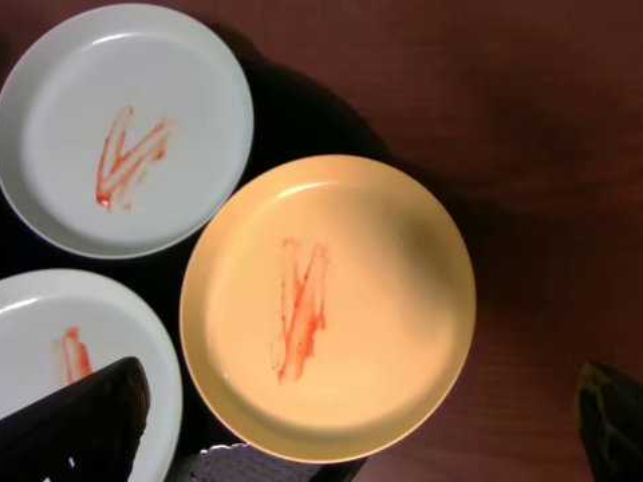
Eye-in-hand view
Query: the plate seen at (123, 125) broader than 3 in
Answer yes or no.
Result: yes
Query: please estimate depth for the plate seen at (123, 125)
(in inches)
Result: I'd estimate 12 in.
